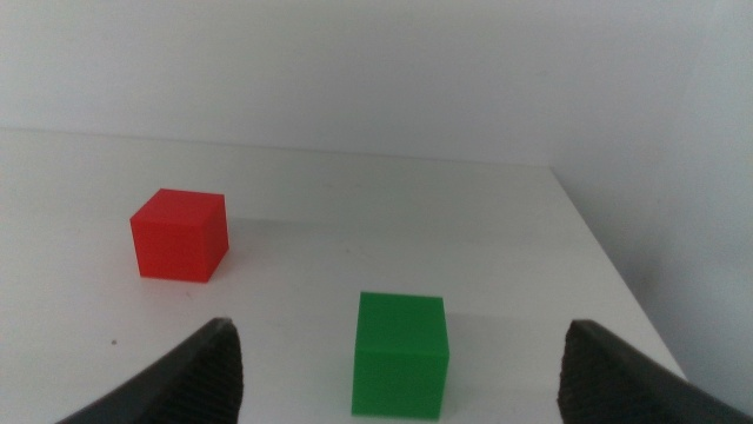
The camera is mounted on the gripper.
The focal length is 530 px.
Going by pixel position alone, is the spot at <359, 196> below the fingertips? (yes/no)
No.
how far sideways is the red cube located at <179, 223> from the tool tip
14.5 cm to the left.
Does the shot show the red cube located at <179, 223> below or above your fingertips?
Above.
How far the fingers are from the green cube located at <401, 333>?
Roughly 17.3 cm.
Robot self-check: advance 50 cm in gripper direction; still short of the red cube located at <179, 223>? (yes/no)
No.
